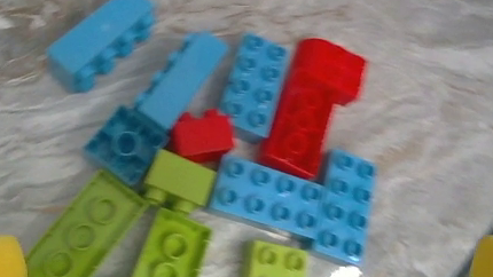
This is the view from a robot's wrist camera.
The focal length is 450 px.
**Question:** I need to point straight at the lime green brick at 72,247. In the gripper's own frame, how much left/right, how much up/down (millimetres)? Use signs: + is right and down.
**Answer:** [-85, 91]

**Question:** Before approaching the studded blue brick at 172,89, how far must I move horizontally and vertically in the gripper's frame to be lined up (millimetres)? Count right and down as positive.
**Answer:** [-40, 32]

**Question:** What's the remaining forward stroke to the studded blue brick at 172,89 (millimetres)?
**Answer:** 152

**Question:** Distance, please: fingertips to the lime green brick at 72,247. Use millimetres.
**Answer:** 157

